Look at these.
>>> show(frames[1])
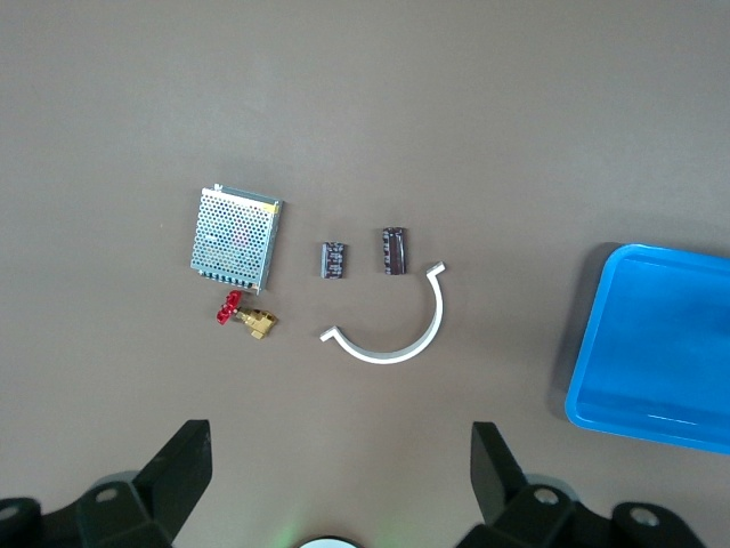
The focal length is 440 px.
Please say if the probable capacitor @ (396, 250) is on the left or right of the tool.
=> right
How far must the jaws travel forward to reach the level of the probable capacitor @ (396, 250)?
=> 17.0 inches
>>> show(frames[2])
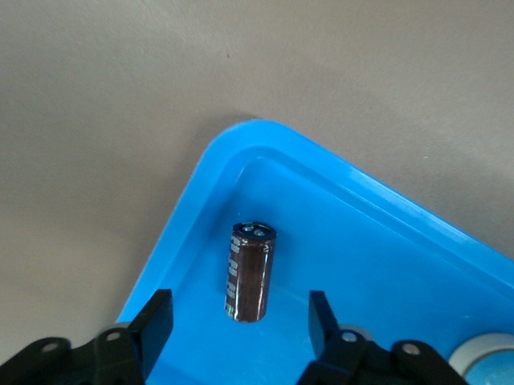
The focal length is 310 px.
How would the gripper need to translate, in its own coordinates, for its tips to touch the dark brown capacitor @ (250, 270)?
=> 0.2 inches right, 0.5 inches up, 1.3 inches forward
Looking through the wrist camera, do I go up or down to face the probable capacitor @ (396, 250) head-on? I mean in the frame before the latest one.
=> up
